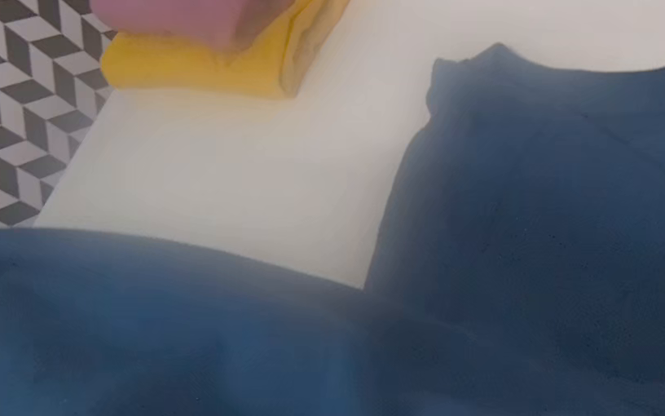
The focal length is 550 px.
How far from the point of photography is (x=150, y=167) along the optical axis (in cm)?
49.2

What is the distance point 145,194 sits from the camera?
0.479 meters

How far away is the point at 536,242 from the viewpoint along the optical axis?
261 millimetres

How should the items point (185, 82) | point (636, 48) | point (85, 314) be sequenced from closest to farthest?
point (85, 314)
point (636, 48)
point (185, 82)

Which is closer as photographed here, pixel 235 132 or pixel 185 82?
pixel 235 132

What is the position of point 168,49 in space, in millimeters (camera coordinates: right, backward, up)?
(-123, -513, 114)

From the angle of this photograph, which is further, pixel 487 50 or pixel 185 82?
pixel 185 82

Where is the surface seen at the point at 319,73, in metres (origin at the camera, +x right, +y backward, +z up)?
(-0.004, -0.431, 0.088)

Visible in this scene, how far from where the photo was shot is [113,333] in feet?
0.455

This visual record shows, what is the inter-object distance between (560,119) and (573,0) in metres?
0.089

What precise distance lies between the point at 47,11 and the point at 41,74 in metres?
0.056

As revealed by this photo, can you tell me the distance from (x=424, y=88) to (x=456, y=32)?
4.4 centimetres

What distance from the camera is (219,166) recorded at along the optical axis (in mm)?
443

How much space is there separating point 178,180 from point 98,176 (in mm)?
105

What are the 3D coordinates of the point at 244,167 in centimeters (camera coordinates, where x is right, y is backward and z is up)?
(-5.7, -42.5, 2.3)

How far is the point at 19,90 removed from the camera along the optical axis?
637 mm

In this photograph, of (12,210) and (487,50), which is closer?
(487,50)

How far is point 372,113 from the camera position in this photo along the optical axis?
37.9 centimetres

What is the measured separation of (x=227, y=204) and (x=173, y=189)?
0.207 ft

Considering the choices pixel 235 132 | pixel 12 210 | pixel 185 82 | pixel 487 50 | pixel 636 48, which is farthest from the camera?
pixel 12 210

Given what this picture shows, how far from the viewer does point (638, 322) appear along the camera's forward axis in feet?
0.701

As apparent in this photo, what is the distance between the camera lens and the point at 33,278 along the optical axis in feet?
0.498

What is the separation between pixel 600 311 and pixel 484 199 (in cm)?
8.7
